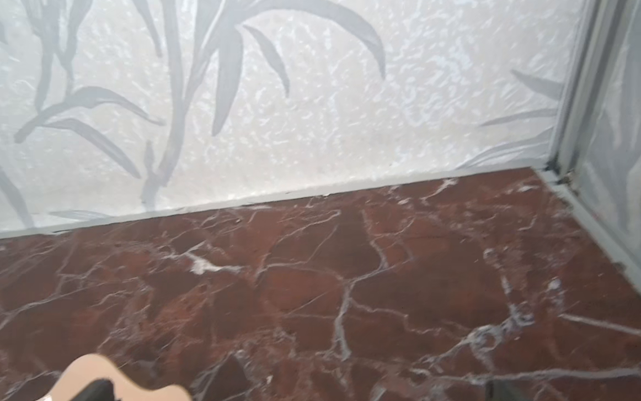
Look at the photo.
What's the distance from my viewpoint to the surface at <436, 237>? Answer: 43.9 cm
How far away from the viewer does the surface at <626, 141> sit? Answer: 45.3 cm
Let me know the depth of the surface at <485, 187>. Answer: 49.3 cm
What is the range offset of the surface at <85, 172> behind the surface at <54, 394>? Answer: 23.9 cm
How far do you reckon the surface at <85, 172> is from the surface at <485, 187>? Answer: 55.9 cm
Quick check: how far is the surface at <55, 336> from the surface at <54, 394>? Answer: 13.1 cm
